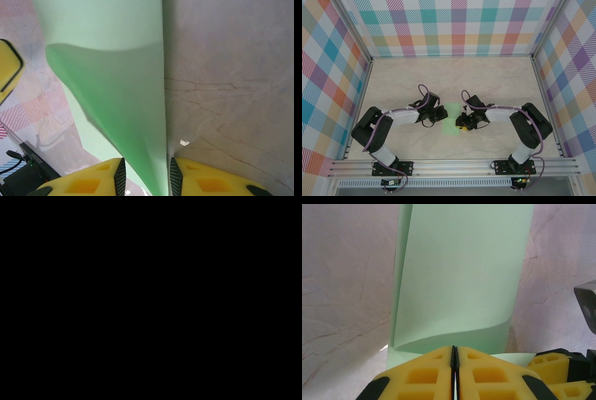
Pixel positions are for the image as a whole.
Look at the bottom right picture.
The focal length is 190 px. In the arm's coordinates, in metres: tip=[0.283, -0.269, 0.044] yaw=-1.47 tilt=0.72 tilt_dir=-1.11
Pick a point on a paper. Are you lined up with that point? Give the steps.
Paper: at (461, 264)
Where the gripper would land if lowered vertically: (426, 336)
Error right in the image ≈ 0.025 m
Error up in the image ≈ 0.041 m
Image right, in the arm's axes = (cos(yaw), sin(yaw)) = (cos(-1.47), sin(-1.47)) = (0.101, -0.995)
Image up, in the arm's axes = (-sin(yaw), cos(yaw)) = (0.995, 0.101)
Move = error right * image right + error up * image up = 0.025 * (0.101, -0.995) + 0.041 * (0.995, 0.101) = (0.043, -0.021) m
Goal = tip + move = (0.283, -0.269) + (0.043, -0.021) = (0.326, -0.290) m
Distance to move = sqrt(0.043^2 + (-0.021)^2) = 0.048 m
Lined up (within 0.02 m)? 0.048 >= 0.02, so no
